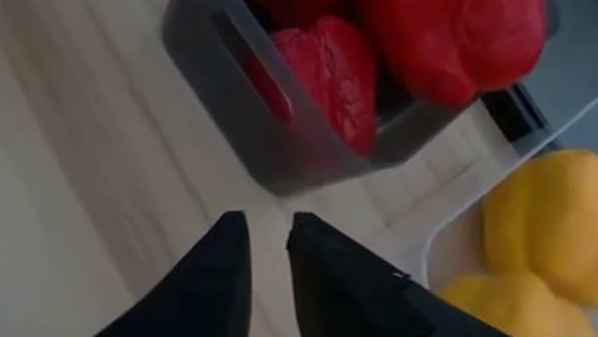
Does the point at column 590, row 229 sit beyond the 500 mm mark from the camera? no
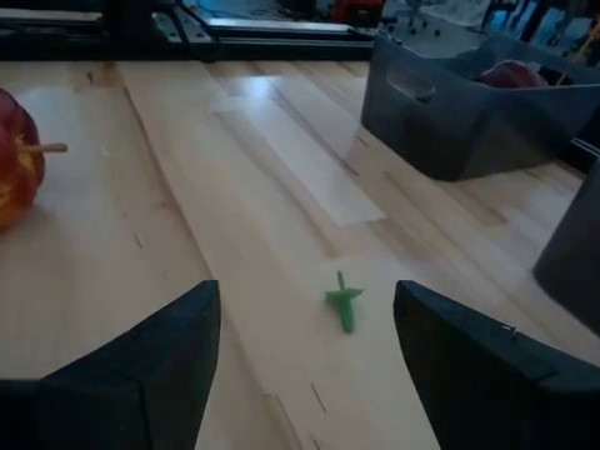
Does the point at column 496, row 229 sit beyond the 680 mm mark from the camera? no
